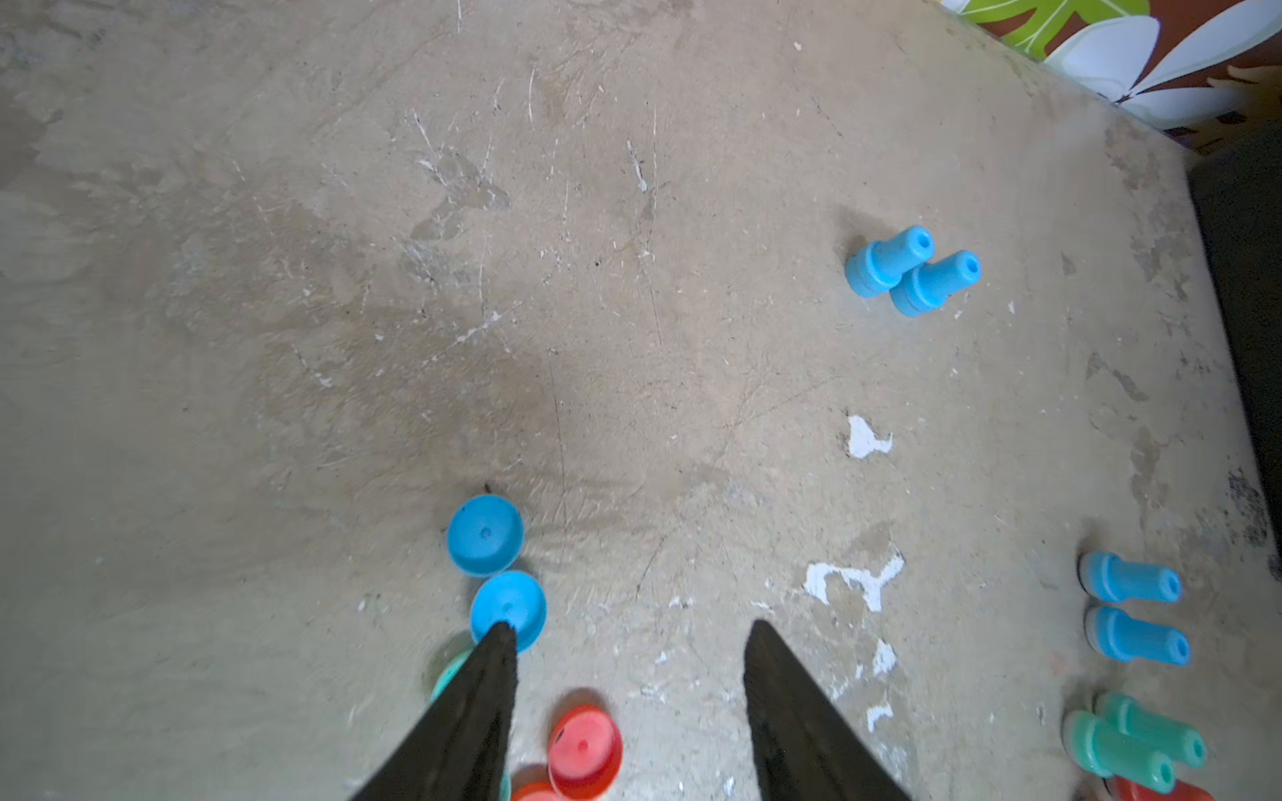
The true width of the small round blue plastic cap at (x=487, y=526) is 3cm.
